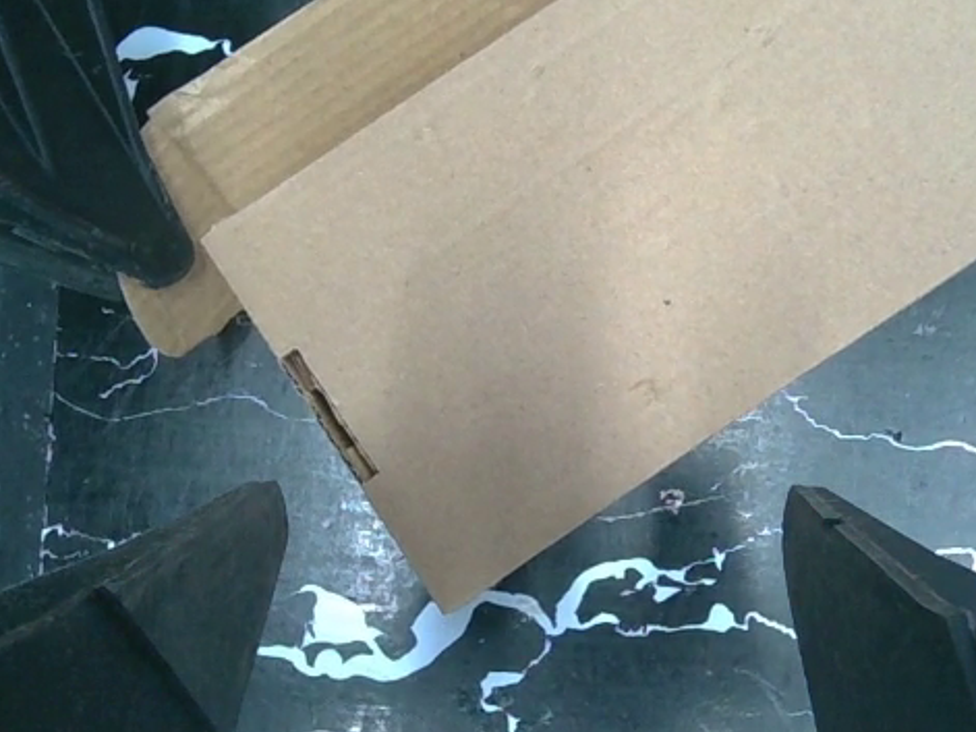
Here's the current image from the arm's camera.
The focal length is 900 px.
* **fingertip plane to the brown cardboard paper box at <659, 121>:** 7.5 cm.
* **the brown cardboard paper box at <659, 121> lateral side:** Right.
